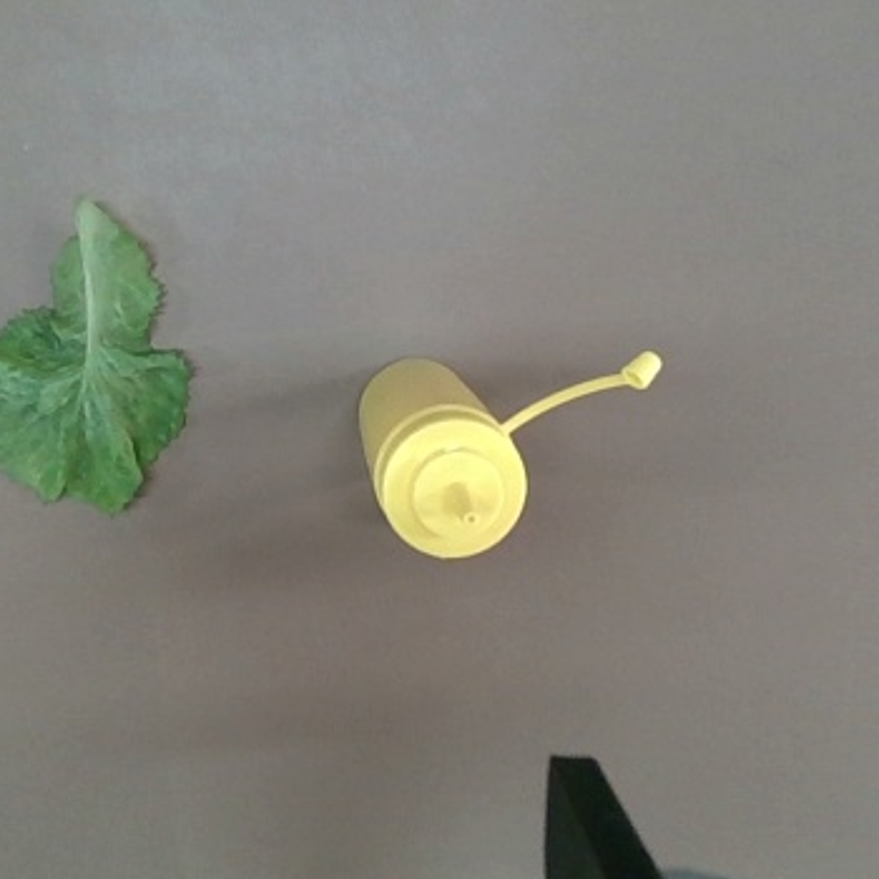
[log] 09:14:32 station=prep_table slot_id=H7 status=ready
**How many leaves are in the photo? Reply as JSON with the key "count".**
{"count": 1}

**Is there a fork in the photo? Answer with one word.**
No

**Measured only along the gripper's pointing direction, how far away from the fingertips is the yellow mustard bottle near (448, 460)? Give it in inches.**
roughly 9.5 inches

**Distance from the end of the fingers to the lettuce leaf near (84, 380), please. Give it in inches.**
roughly 16.0 inches

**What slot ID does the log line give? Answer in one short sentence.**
The slot ID is H7.

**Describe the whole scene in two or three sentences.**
A yellow squeeze bottle with its attached cap hanging open stands on a plain grey-brown surface. A green leaf with ruffled edges lies to its left. A dark, pointed part, likely of the gripper, shows at the bottom edge.

